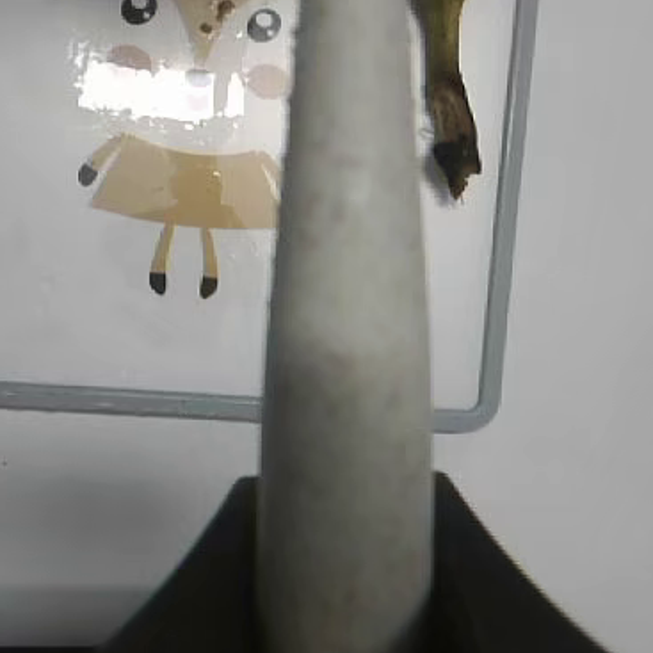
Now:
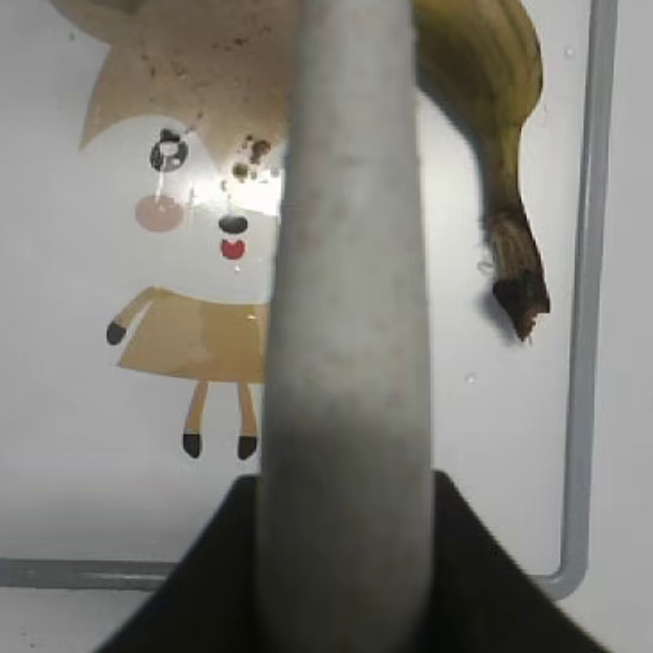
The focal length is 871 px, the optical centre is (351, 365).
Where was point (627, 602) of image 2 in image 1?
[532, 431]
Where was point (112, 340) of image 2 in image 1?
[84, 181]
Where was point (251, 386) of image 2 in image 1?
[213, 231]
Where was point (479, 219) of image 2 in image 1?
[422, 88]
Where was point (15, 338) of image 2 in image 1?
out of view
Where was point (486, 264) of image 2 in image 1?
[427, 130]
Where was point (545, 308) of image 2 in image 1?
[477, 169]
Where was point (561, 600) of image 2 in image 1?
[478, 428]
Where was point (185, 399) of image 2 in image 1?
[152, 241]
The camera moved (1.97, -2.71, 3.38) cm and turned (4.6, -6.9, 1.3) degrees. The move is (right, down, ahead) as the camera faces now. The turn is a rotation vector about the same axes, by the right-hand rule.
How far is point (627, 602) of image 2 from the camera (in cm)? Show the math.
Match in image 1: (532, 431)
Lens distortion: small
Corrected for the turn = (532, 431) rotated by (-4.6, 6.9, -1.3) degrees = (649, 500)
Parallax in y = 500 - 602 = -102 px
Pixels from centre = 500 - 365 = 135 px
Depth = (focal length * move down - pixels from centre * move ahead) / parallax = (871 * (-2.71) - 135 * 3.38) / (-102) = (-2360.41 - 456.3) / (-102) = -2816.71 / (-102) = 27.6 cm
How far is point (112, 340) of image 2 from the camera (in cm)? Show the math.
Match in image 1: (84, 181)
Lens distortion: small
Corrected for the turn = (84, 181) rotated by (-4.6, 6.9, -1.3) degrees = (195, 262)
Parallax in x = 195 - 112 = 83 px
Pixels from centre = 195 - 351 = -156 px
Depth = (focal length * move right - pixels from centre * move ahead) / parallax = (871 * 1.97 - (-156) * 3.38) / 83 = (1715.87 - (-527.28)) / 83 = 2243.15 / 83 = 27.0 cm
